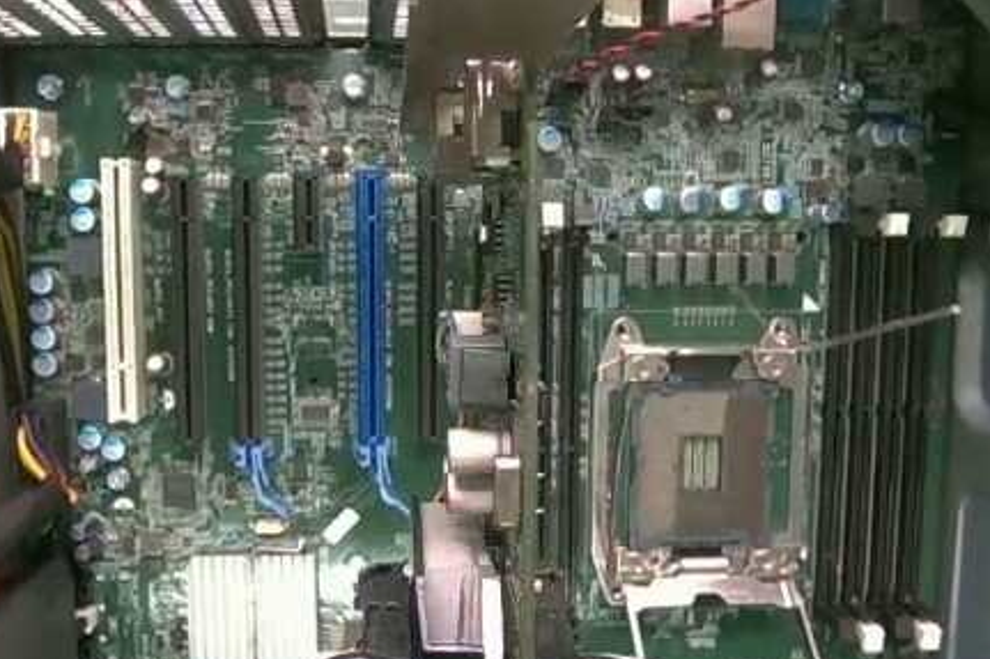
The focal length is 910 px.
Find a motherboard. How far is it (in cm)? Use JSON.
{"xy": [258, 267], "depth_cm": 30.1}
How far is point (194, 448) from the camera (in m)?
0.309
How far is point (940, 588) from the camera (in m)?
0.324
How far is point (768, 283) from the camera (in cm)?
31.1
